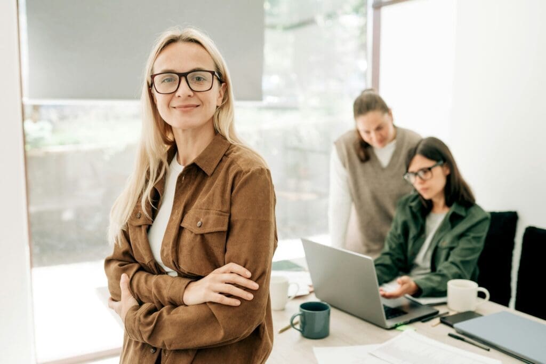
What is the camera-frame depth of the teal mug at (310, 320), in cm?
153.0
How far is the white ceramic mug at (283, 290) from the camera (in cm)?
175.6
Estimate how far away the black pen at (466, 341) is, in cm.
148.8
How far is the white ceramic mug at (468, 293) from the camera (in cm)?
172.7
